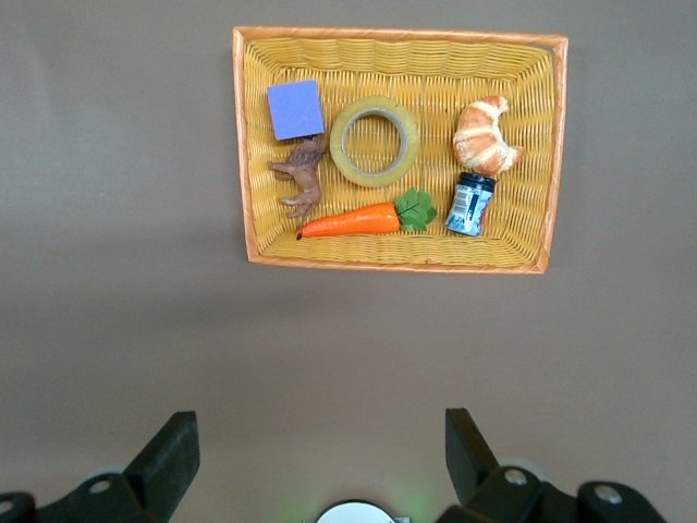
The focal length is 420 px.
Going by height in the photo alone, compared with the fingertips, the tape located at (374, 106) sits higher.
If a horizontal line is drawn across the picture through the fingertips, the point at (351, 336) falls above it.
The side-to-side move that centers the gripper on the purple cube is 53 mm to the left.
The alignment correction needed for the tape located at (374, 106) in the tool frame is 43 mm to the right and 213 mm up.
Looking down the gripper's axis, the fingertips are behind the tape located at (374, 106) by 390 mm.
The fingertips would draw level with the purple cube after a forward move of 361 mm.
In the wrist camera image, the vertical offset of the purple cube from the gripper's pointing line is 209 mm up.
